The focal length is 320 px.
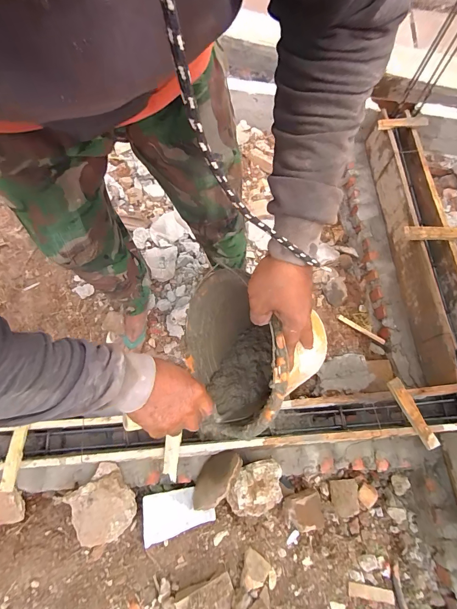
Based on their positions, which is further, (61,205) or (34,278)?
(34,278)

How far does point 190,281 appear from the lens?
118.6 centimetres

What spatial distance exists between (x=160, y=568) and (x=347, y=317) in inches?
38.67

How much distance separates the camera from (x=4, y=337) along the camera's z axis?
289 mm

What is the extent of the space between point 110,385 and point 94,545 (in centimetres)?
78.7

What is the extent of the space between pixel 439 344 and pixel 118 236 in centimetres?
99.6

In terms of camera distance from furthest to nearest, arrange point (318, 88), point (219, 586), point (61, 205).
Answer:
point (219, 586), point (61, 205), point (318, 88)

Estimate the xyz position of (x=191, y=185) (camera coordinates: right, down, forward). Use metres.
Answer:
(-0.071, -0.231, 0.621)

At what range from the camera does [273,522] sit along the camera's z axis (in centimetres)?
95.8

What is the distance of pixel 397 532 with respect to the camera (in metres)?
0.98

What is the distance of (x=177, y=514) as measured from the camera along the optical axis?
902mm

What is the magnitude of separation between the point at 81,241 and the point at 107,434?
25.71 inches

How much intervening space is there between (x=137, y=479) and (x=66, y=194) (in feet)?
2.68

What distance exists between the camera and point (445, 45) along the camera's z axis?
1268 mm

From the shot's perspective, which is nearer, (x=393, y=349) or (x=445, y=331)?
(x=445, y=331)

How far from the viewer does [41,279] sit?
1072mm

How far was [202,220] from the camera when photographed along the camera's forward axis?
0.71 m

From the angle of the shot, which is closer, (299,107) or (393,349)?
(299,107)

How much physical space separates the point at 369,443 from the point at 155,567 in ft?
2.32

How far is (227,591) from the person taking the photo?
82.1cm

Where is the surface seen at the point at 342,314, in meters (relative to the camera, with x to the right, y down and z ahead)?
(0.426, 0.038, 1.199)

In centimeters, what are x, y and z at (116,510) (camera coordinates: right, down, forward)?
(-31.3, 57.4, 89.4)

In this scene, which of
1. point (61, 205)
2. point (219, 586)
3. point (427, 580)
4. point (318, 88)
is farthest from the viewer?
point (427, 580)
